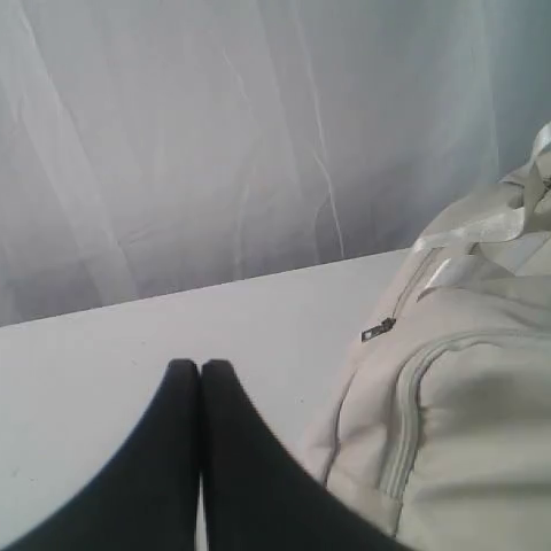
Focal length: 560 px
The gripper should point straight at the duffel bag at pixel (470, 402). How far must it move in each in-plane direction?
right by 13.9cm; down by 10.1cm
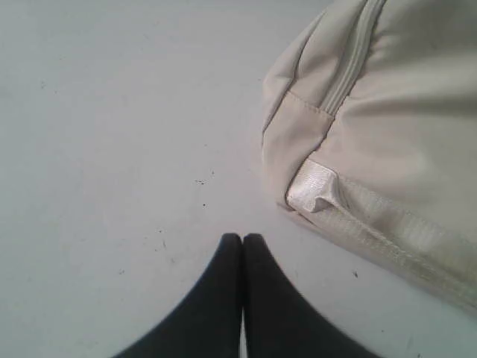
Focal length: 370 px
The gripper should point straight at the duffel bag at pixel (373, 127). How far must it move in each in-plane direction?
right by 9.4cm; up by 0.4cm
